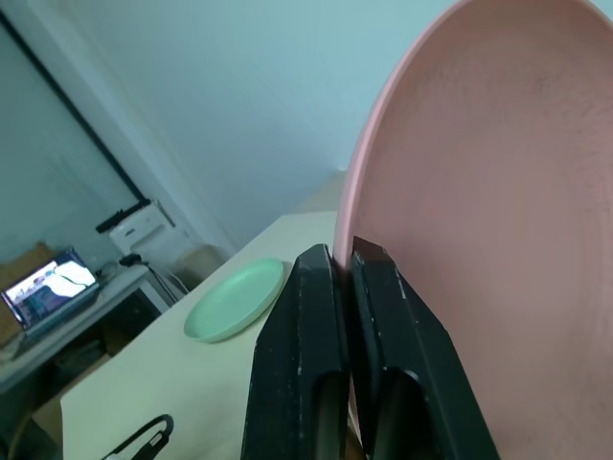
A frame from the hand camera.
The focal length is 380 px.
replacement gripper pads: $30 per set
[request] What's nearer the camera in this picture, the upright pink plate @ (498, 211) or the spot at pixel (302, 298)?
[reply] The spot at pixel (302, 298)
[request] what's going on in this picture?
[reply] a dark gripper is holding a plate by its rim above a pale table with another plate on it, and there's a lit screen on a desk in the background.
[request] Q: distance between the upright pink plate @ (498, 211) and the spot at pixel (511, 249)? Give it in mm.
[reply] 15 millimeters
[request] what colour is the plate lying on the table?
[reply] it's light green.
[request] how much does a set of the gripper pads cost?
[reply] $30 per set
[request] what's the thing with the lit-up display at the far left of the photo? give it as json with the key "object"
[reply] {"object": "laptop"}
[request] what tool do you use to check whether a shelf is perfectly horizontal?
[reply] a spirit level
